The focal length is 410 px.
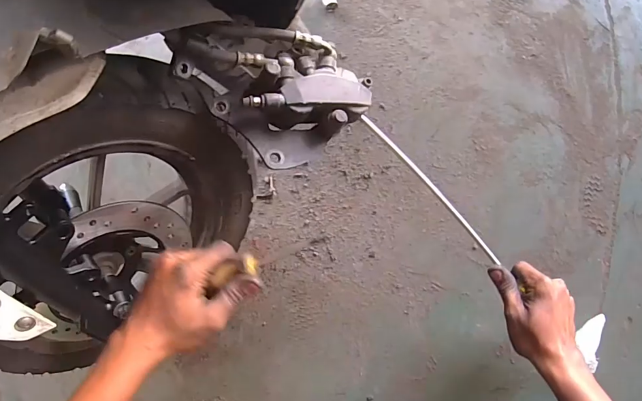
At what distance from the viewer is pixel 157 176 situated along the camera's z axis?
0.692 meters

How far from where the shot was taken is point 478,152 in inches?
20.96

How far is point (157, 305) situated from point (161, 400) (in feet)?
1.312

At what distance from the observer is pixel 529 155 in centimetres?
50.6

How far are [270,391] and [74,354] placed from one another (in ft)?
0.969

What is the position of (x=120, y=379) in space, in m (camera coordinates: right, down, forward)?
(-0.173, 0.154, 0.295)

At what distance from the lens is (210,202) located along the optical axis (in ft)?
1.577

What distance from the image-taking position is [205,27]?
0.300 m

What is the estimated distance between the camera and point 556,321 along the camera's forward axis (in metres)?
0.364

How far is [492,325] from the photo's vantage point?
1.617 ft

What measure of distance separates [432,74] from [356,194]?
8.45 inches

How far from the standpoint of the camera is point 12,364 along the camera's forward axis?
36.5 centimetres

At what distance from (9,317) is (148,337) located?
12.8 centimetres

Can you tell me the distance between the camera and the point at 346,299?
0.555 meters

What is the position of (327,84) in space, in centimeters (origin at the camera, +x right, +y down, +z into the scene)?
(0.8, -10.5, 35.6)

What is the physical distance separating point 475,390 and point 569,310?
0.188 meters

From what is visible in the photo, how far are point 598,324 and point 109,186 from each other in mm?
864

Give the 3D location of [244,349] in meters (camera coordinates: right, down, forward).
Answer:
(-0.114, 0.226, 0.579)
